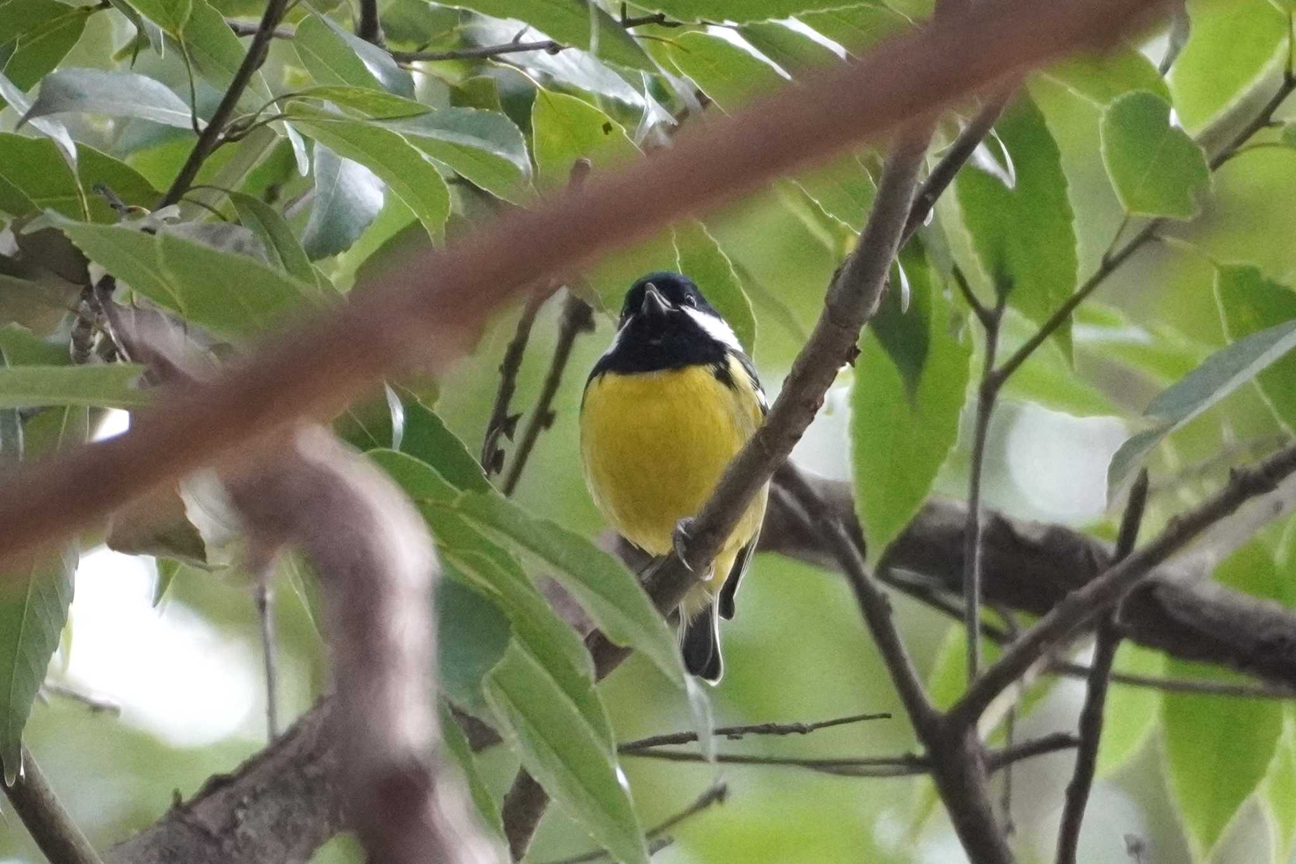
Input: How wide must the gripper open to fit around the bird in cm? Use a full sentence.
Output: The real width of the bird is roughly 5.3 cm.
Input: Compute the depth of the bird in camera coordinates. Report lengths in cm. Use a full sentence.
Output: The distance between the camera and the bird comes out to 66.3 cm.
